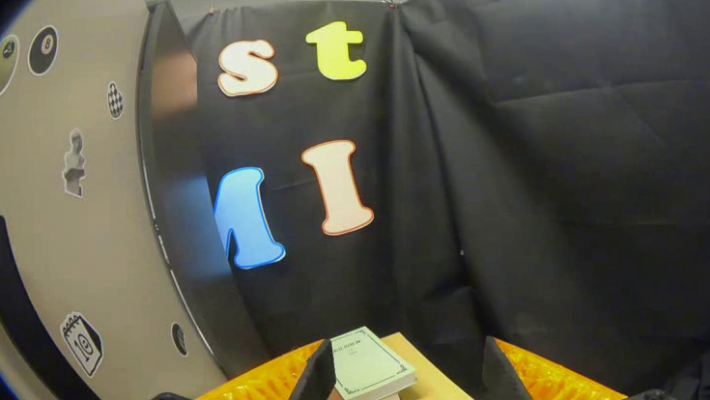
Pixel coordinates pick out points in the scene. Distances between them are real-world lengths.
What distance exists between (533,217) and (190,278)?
2.504ft

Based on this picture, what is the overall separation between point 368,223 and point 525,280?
0.503 meters

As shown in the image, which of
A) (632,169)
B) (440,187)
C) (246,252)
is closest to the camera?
(632,169)

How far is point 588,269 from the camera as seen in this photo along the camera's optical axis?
581 millimetres

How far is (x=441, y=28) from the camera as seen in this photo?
829mm

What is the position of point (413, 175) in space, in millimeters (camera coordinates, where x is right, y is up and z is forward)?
(180, 87, 935)

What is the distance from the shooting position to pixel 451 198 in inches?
34.92

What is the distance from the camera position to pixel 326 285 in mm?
884

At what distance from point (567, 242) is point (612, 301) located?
225 millimetres

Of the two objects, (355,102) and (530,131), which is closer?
(530,131)

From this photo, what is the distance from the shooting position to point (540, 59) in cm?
59.6

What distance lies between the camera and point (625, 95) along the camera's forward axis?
0.442 m

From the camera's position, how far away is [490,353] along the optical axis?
0.401ft

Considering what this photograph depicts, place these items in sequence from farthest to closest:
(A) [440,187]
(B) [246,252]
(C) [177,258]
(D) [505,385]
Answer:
1. (A) [440,187]
2. (B) [246,252]
3. (C) [177,258]
4. (D) [505,385]

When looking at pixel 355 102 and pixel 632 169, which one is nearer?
pixel 632 169

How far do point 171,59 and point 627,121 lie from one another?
2.910 feet

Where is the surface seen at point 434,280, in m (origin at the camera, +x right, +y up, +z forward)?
(0.246, -0.290, 0.919)

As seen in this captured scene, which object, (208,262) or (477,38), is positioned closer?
(208,262)

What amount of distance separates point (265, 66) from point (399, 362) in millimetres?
980

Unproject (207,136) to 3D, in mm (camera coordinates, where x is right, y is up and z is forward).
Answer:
(-418, 201, 777)

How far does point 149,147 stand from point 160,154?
3.1 cm

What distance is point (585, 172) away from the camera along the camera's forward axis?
563 mm

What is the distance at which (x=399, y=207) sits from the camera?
94.9 cm
